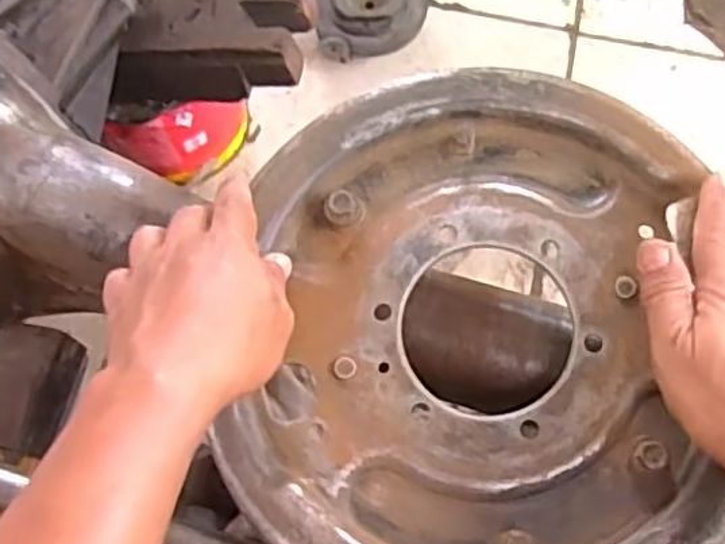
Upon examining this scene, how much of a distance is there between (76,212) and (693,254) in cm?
34.1

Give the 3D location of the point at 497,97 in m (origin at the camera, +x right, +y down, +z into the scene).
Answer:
(0.078, -0.100, 0.448)

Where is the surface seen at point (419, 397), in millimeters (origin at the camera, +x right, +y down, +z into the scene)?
(31, 65, 420)

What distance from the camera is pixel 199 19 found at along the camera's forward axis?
678 mm

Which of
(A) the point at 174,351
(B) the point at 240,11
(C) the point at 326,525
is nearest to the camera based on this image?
(A) the point at 174,351

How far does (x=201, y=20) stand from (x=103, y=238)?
0.280 metres

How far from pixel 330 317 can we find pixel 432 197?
0.089 metres

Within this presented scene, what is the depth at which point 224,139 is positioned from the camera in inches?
33.11

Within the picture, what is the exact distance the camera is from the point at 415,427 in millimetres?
419

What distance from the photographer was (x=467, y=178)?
45.6 cm

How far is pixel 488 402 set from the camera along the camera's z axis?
454 millimetres

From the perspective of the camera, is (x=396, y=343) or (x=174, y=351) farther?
(x=396, y=343)

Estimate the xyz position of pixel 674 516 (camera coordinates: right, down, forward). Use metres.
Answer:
(0.152, 0.118, 0.383)

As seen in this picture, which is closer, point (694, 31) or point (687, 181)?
point (687, 181)

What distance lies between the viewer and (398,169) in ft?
1.509

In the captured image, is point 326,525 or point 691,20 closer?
point 326,525

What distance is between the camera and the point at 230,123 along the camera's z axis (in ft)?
2.740

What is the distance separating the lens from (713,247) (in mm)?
396

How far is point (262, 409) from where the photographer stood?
0.427 metres

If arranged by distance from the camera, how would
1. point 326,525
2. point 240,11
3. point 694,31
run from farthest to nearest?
point 694,31 → point 240,11 → point 326,525

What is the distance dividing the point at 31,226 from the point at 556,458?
31.6 cm

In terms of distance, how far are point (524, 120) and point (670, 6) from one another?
561mm

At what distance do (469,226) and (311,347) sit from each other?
0.360 ft
